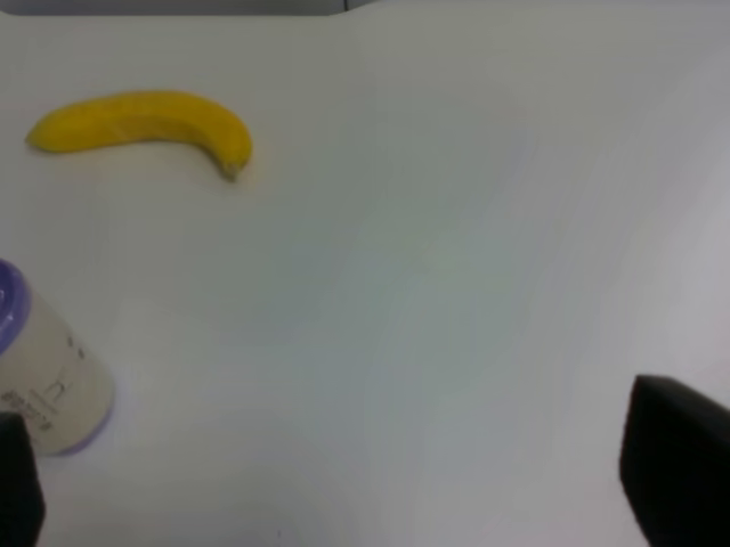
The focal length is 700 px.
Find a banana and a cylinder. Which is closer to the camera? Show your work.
Banana: pixel (148, 120), depth ≈ 51.8 cm
Cylinder: pixel (46, 382), depth ≈ 34.1 cm
Comparison: 34.1 < 51.8
Answer: cylinder
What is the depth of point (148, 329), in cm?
43.5
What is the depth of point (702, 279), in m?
0.43
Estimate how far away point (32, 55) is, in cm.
59.4
